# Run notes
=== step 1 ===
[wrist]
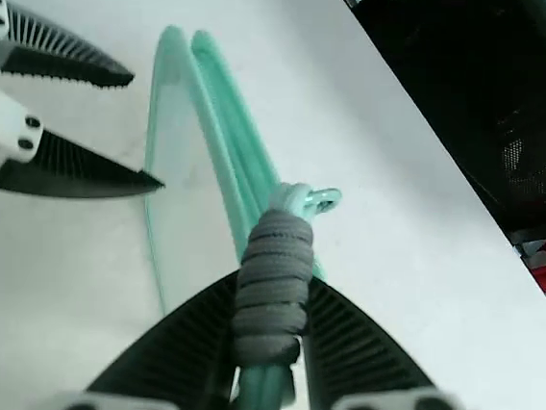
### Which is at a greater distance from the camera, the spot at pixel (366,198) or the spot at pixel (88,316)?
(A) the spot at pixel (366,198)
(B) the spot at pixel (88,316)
(A)

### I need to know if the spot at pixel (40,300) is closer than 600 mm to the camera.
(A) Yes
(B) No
(A)

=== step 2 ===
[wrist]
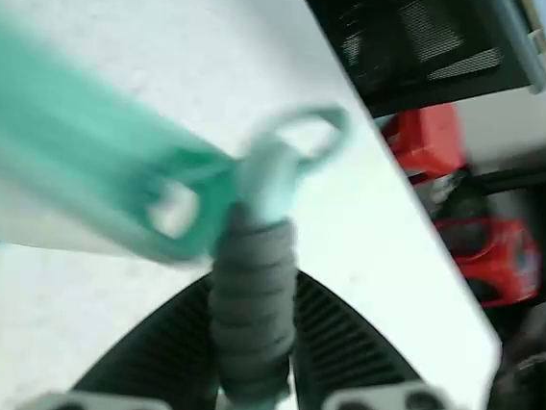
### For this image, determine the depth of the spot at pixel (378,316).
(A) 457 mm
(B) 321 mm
(A)

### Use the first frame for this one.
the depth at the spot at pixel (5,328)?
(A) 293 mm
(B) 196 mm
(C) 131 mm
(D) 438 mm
(A)

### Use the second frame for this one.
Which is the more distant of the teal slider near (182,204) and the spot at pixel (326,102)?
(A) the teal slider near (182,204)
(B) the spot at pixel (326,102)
(B)

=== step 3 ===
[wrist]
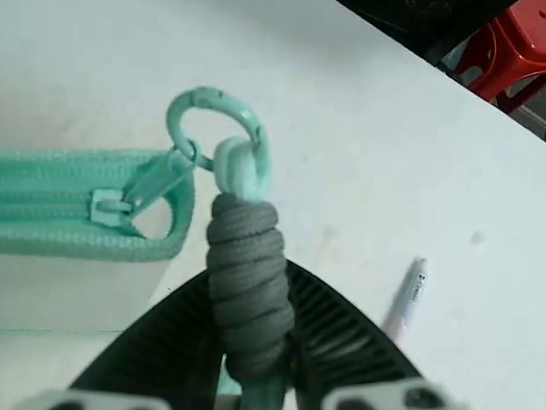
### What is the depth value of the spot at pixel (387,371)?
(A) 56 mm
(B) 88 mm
(B)

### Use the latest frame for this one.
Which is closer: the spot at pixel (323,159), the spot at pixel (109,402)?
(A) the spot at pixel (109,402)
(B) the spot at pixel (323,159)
(A)

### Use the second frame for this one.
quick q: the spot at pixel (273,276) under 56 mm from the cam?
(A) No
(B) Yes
(A)

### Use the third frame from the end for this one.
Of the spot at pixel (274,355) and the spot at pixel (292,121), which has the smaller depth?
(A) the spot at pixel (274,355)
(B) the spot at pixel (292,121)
(A)

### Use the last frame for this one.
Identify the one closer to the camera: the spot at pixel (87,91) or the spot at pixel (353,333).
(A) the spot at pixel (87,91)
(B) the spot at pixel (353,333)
(B)

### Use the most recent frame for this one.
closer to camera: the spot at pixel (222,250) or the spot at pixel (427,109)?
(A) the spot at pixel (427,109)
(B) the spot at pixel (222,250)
(B)

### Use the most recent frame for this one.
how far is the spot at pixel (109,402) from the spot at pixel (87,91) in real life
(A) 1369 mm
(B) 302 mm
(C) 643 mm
(B)

